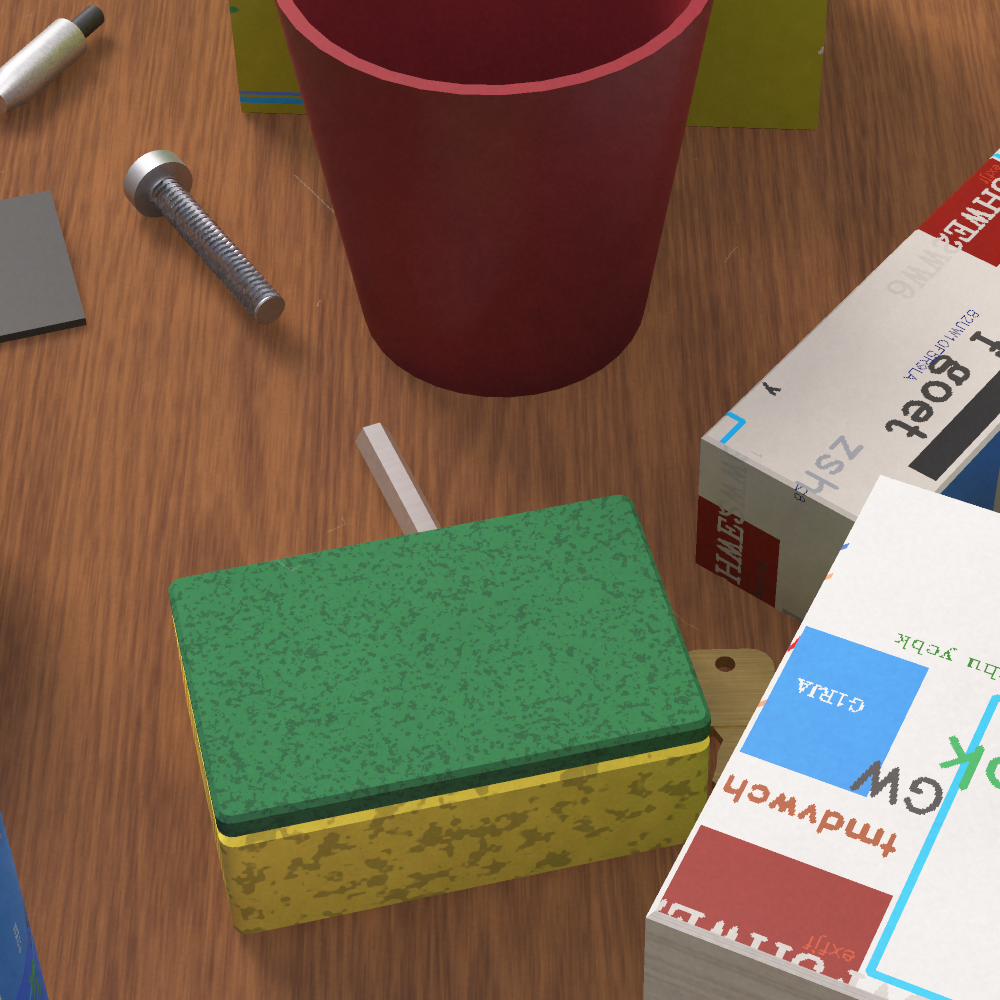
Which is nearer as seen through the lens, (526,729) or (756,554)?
(526,729)

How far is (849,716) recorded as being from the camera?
0.32 meters

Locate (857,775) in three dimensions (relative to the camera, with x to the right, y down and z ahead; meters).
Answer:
(0.040, 0.031, 0.316)

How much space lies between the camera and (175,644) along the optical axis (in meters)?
0.57

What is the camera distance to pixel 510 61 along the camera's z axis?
2.060ft

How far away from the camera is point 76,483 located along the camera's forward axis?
59.8cm

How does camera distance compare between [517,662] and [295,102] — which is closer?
[517,662]

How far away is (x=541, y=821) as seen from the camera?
514 mm

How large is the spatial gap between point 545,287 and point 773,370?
0.174ft

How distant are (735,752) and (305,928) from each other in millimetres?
217

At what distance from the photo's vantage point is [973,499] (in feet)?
1.83

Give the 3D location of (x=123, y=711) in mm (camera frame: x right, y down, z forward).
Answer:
(-74, 42, 556)

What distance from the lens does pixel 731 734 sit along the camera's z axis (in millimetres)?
545

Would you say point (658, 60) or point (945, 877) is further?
point (658, 60)

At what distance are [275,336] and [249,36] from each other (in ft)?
0.26

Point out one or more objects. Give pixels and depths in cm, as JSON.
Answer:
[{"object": "sponge", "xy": [440, 711], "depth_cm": 50.7}]

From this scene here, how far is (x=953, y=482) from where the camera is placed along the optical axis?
0.54m

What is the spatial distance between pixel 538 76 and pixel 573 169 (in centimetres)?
8.0
